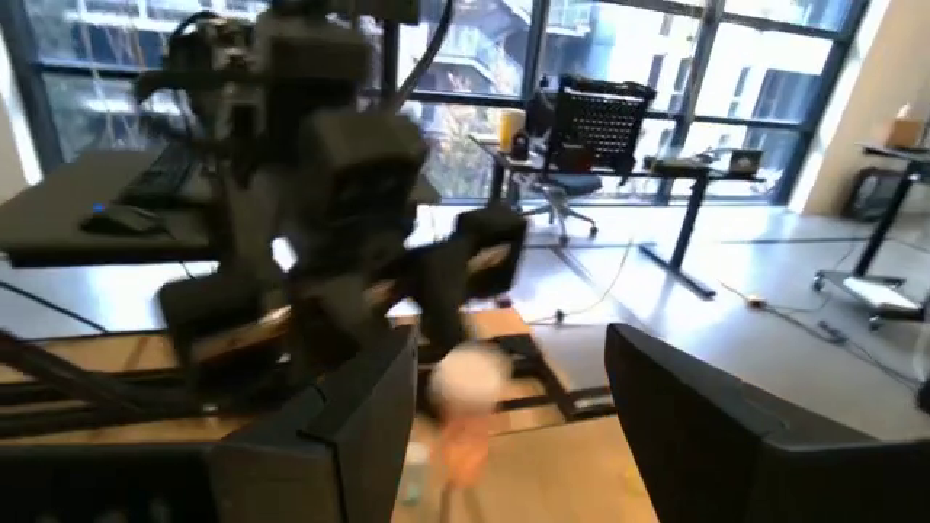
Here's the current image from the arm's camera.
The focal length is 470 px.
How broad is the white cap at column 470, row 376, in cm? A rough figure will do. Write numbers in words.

three centimetres

